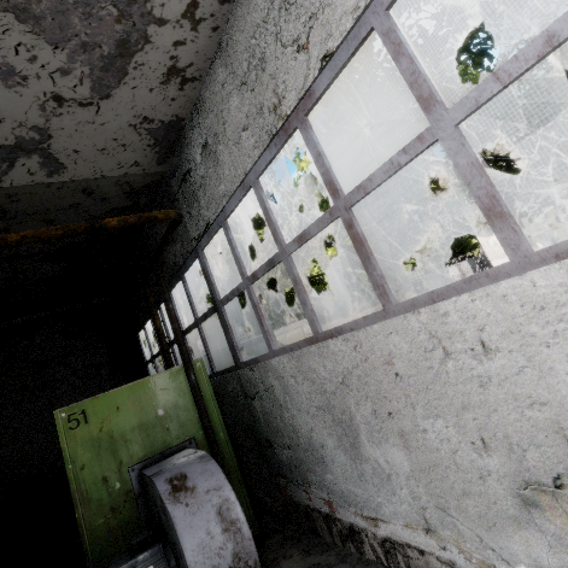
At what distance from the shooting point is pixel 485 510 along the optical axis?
12.0ft

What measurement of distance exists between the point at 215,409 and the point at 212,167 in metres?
3.74

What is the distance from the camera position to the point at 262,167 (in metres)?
5.05

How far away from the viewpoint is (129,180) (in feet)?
24.7

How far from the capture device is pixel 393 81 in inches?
316

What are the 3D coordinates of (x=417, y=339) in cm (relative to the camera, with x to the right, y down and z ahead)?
(119, 48, 372)

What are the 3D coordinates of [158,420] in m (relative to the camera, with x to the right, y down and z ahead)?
(-1.72, 1.82, 5.28)

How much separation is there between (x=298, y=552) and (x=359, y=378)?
10.5ft

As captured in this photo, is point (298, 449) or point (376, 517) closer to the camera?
point (376, 517)

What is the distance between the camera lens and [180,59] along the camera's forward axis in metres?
5.08

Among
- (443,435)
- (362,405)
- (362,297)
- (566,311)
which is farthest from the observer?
(362,297)

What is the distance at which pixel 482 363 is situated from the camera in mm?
3280

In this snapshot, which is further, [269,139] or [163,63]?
[163,63]

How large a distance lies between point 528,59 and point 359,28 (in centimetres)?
149

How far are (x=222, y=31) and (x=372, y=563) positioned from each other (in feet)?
23.1

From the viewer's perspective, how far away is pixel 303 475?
6.13 metres

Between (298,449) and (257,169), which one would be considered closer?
(257,169)

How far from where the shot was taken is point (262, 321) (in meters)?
6.09

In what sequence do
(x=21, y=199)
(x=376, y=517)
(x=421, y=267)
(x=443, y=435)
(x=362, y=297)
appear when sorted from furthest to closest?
1. (x=421, y=267)
2. (x=362, y=297)
3. (x=21, y=199)
4. (x=376, y=517)
5. (x=443, y=435)

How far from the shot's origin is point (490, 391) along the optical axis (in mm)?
3300

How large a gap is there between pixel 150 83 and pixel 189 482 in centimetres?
523

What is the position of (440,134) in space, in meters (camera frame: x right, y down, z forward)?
(1.21, -1.18, 3.04)

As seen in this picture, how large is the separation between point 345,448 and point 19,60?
6.13 m
